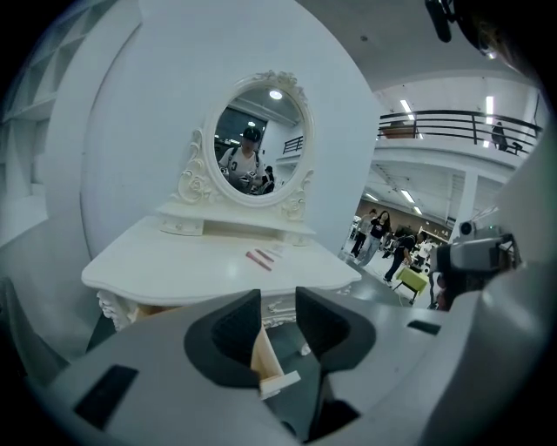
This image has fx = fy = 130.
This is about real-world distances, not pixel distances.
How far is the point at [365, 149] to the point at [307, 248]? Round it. approx. 0.93 m
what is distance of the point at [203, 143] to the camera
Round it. approx. 0.46 m
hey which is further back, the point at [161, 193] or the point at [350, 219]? the point at [350, 219]
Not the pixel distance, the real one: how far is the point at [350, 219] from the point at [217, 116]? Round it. approx. 1.15 m
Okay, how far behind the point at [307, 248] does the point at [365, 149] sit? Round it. approx. 0.16 m
